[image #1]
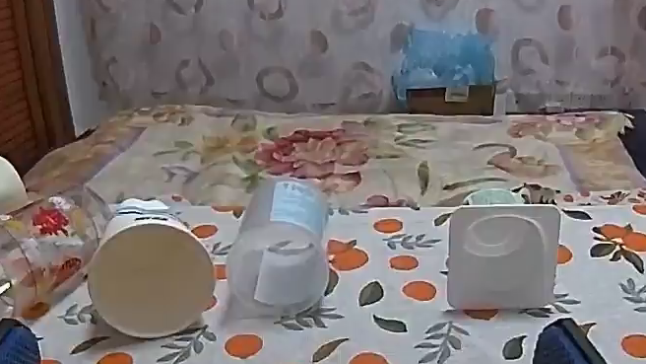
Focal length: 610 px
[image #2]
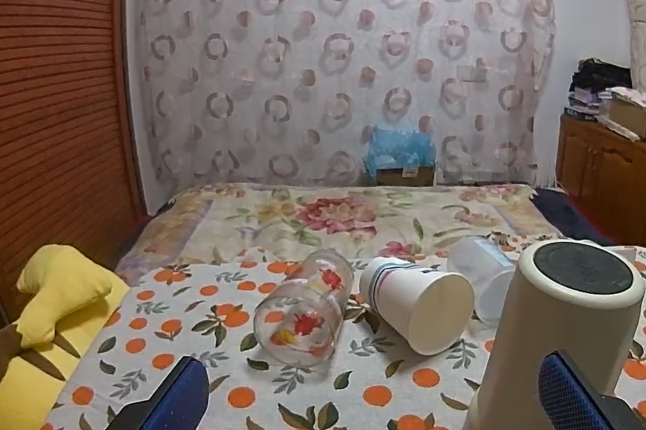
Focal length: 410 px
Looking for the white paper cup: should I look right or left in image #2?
Right

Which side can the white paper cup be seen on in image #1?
Left

